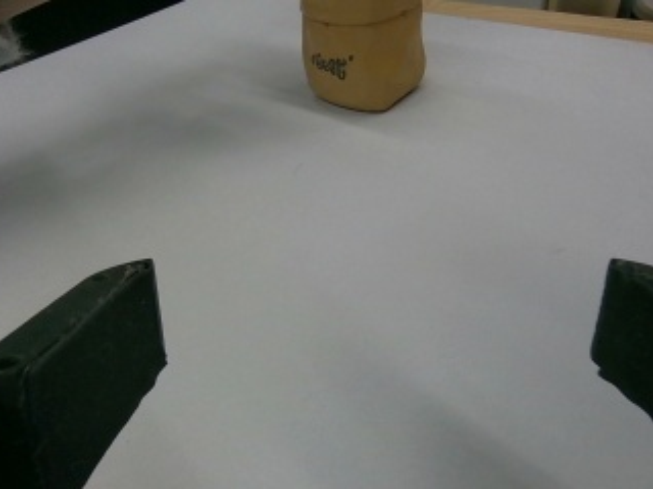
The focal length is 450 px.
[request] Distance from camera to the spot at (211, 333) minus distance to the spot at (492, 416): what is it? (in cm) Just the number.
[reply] 4.5
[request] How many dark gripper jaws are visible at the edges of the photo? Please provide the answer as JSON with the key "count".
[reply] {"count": 2}
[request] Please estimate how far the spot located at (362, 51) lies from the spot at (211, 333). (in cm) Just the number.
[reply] 18.9
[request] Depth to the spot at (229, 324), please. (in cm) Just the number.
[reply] 18.8
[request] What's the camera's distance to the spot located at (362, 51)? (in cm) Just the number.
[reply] 26.9
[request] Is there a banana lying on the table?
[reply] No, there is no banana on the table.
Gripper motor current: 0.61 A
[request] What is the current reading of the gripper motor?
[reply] It is 0.61 A.
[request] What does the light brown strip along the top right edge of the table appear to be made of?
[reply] It appears to be made of wood.
